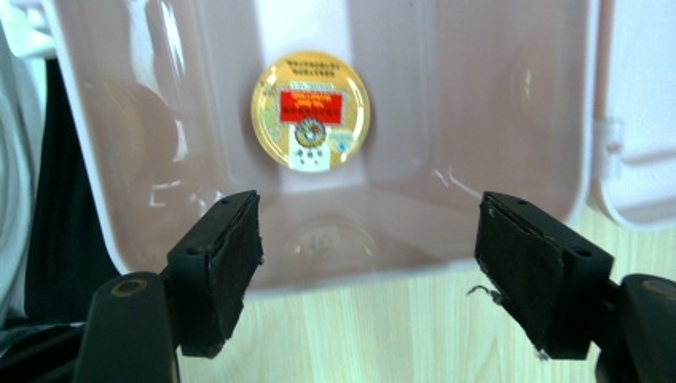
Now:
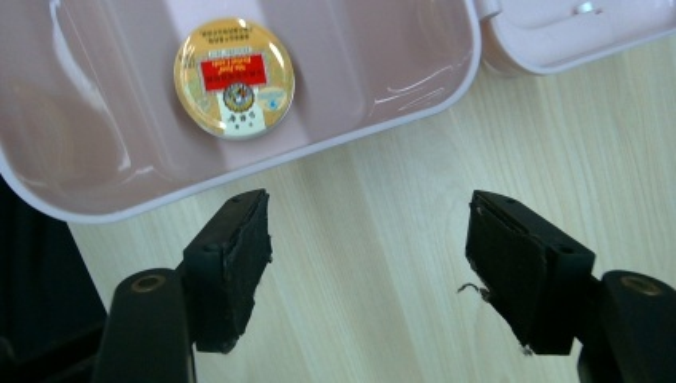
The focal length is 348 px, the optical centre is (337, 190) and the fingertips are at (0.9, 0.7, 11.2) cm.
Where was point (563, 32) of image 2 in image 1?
[667, 175]
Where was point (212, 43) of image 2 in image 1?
[296, 75]
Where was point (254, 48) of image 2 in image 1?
[336, 87]
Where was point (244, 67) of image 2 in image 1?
[322, 105]
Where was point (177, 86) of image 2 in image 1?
[253, 111]
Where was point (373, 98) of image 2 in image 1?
[436, 167]
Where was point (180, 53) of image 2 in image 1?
[262, 78]
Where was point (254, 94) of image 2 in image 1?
[326, 133]
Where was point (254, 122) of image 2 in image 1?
[320, 160]
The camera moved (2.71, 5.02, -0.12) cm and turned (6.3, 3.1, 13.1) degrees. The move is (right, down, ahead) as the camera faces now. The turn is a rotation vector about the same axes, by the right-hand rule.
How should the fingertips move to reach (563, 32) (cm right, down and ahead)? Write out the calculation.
Same point in image 1: (667, 175)
Lens distortion: small
Corrected for the turn = (667, 175) rotated by (-6.3, -3.1, -13.1) degrees = (623, 145)
Shift in y = 145 - 32 = 113 px
Pixels from centre = 145 - 190 = -45 px
Depth = (focal length × move down - pixels from centre × move ahead) / shift = (348 × 5.02 - (-45) × (-0.12)) / 113 = (1746.96 - 5.4) / 113 = 1741.56 / 113 = 15.4 cm
Right of the camera = (x - centre x) × depth / focal length = (563 - 337) × 15.4 / 348 = 10.0 cm
Down from the camera = (y - centre y) × depth / focal length = (32 - 190) × 15.4 / 348 = -7.0 cm
Offset = (right, down, depth) - fingertips = (10.0, -7.0, 15.4) - (0.9, 0.7, 11.2) = (9.1, -7.7, 4.2) cm
Between the fingers? no
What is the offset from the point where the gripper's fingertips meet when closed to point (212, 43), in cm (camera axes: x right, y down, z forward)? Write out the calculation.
Same point in image 1: (296, 75)
Lens distortion: small
Corrected for the turn = (296, 75) rotated by (-6.3, -3.1, -13.1) degrees = (258, 129)
Shift in y = 129 - 43 = 86 px
Pixels from centre = 129 - 190 = -61 px
Depth = (focal length × move down - pixels from centre × move ahead) / shift = (348 × 5.02 - (-61) × (-0.12)) / 86 = (1746.96 - 7.32) / 86 = 1739.64 / 86 = 20.2 cm
Right of the camera = (x - centre x) × depth / focal length = (212 - 337) × 20.2 / 348 = -7.3 cm
Down from the camera = (y - centre y) × depth / focal length = (43 - 190) × 20.2 / 348 = -8.5 cm
Offset = (right, down, depth) - fingertips = (-7.3, -8.5, 20.2) - (0.9, 0.7, 11.2) = (-8.2, -9.2, 9.0) cm
Between the fingers? no
